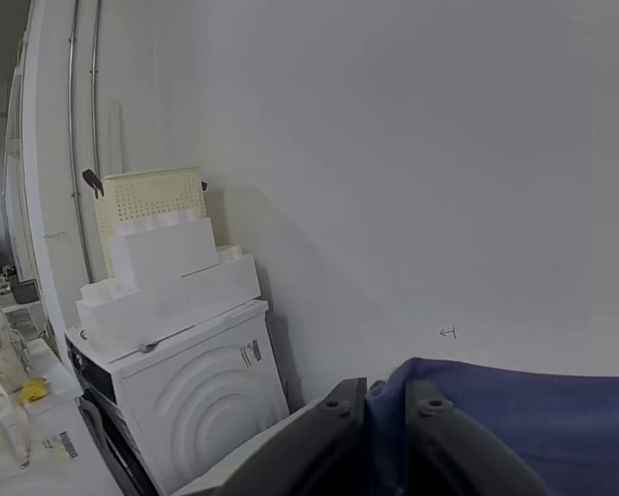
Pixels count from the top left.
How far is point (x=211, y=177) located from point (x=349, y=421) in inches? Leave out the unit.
60.5

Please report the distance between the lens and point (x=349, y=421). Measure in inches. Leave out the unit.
3.4

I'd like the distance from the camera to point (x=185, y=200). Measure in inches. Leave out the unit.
49.4

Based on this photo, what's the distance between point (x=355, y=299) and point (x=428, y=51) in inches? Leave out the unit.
29.4

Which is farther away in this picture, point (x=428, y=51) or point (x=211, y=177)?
point (x=211, y=177)

